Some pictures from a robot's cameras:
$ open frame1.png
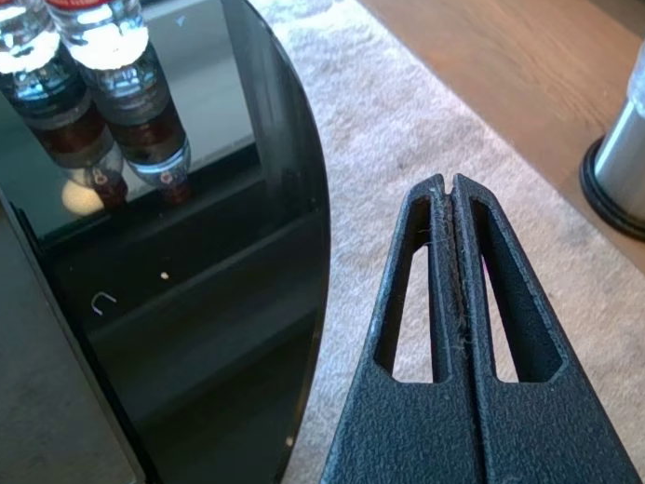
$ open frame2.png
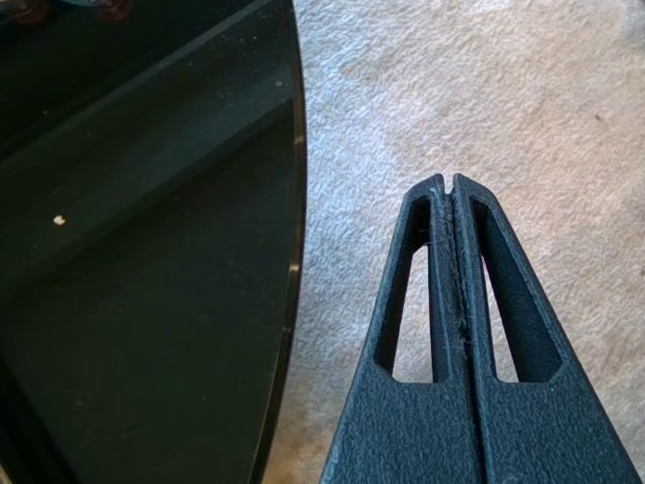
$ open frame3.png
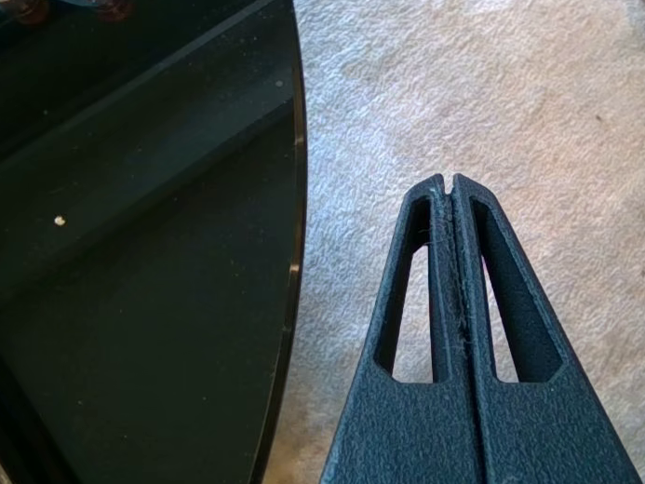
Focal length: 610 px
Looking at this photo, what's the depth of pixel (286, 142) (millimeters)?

Roughly 263 millimetres

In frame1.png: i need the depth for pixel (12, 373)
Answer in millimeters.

Roughly 370 millimetres

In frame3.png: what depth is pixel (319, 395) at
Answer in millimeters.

Roughly 684 millimetres

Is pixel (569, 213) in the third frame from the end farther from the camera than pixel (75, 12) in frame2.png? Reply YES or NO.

YES

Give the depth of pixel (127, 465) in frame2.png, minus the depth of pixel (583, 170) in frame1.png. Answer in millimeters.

-722 millimetres

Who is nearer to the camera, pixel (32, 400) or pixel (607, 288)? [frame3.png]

Pixel (32, 400)

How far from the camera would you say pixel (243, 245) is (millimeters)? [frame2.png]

Roughly 260 millimetres

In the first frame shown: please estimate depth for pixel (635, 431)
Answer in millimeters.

Roughly 750 millimetres

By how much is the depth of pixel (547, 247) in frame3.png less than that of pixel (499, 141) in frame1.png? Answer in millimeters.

346 millimetres

